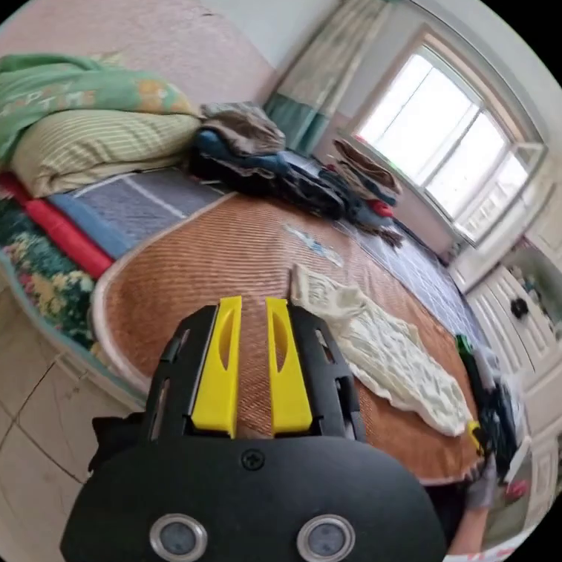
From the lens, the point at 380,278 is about 32 in away.
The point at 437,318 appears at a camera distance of 41 in.
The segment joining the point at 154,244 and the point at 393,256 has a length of 53 in.
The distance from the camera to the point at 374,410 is 14 in.
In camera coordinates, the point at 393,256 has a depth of 50 in.
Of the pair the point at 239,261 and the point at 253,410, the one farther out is the point at 239,261.
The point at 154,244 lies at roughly 13 in from the camera.
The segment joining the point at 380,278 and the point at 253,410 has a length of 30 in.
